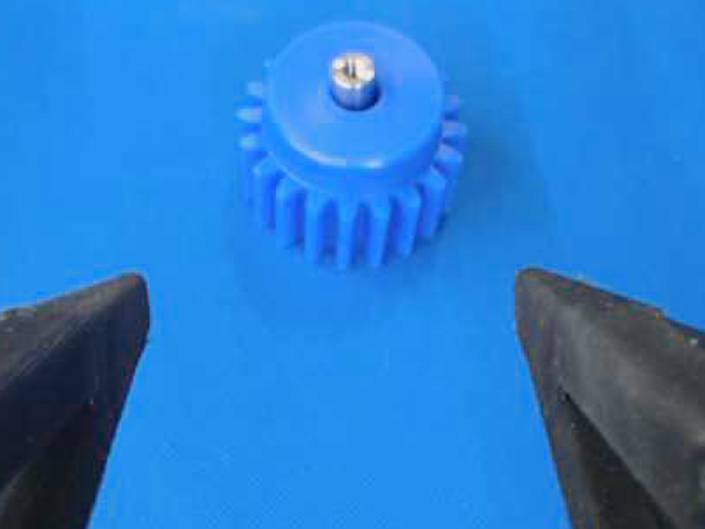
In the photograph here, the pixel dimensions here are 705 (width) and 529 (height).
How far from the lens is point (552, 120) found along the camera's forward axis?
0.347m

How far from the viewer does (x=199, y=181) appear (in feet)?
1.088

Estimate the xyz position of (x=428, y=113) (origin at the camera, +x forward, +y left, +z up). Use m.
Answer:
(0.286, -0.019, 0.038)

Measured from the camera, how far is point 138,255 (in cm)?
32.1

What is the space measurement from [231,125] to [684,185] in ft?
0.445

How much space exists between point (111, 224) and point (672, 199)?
0.163 m

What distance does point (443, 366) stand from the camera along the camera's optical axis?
0.310 meters

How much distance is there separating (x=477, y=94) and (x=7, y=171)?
143mm

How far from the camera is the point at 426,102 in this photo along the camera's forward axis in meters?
0.287

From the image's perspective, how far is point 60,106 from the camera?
346 mm

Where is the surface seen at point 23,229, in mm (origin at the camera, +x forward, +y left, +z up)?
(327, 94, 10)

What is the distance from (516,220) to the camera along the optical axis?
331 millimetres

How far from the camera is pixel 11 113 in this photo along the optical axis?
34.6 cm

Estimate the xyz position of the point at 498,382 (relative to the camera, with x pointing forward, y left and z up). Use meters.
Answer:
(0.309, -0.039, -0.032)

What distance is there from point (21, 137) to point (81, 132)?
0.059 feet

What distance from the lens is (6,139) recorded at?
341mm

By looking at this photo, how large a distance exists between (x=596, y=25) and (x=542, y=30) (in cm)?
1.8

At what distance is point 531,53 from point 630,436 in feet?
0.866
